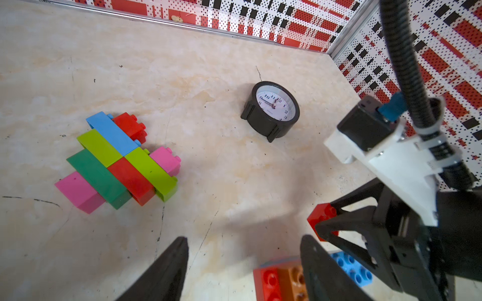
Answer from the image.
If the pink block at <81, 193> were shoved sideways into the long red block at <323, 212>, which side of the pink block at <81, 193> would take the hit, left or right, as the camera sees it? Format: JSON

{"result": "right"}

With a depth crop keeping only points farther than some threshold, which of the pink block at <81, 193> or the black clock could be kept while the other is removed? Format: JSON

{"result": "the black clock"}

Stretching a string straight from the camera to each, which of the pink block at <81, 193> or the black clock needs more string? Format: JSON

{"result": "the black clock"}

If you crop this photo from the top edge downward, is the pink block at <81, 193> the last of the two to be cut away, compared with the black clock? Format: JSON

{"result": "yes"}

To find the pink block at <81, 193> in the image after spotting the black clock, should I look right or left? Format: JSON

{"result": "left"}

